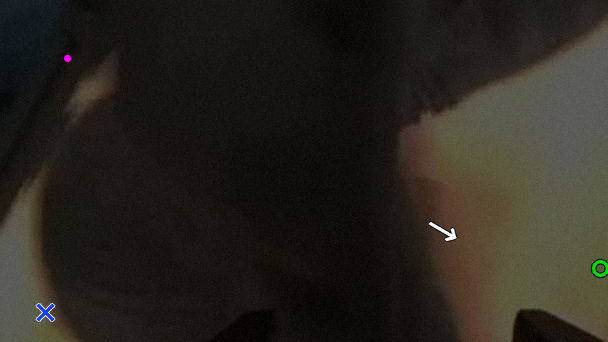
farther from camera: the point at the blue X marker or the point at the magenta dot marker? It would be the point at the magenta dot marker.
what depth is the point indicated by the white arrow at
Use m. The point indicated by the white arrow sits about 0.261 meters away.
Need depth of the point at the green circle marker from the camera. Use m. Roughly 0.253 meters.
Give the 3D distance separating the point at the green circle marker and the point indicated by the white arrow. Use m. ~0.053 meters
